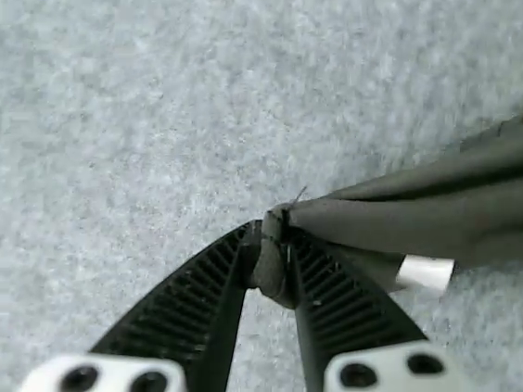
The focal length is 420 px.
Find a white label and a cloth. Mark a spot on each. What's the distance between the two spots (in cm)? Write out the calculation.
White label: at (427, 273), depth ≈ 14.8 cm
Cloth: at (464, 208), depth ≈ 13.9 cm
Difference across the image ≈ 2.6 cm
Depth difference = 14.8 − 13.9 = 0.9 cm
Straight-line distance = √(difference across the image² + depth difference²) = √(2.6² + 0.9²) = 2.8 cm
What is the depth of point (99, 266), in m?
0.19
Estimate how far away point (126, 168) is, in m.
0.18
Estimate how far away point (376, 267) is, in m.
0.15
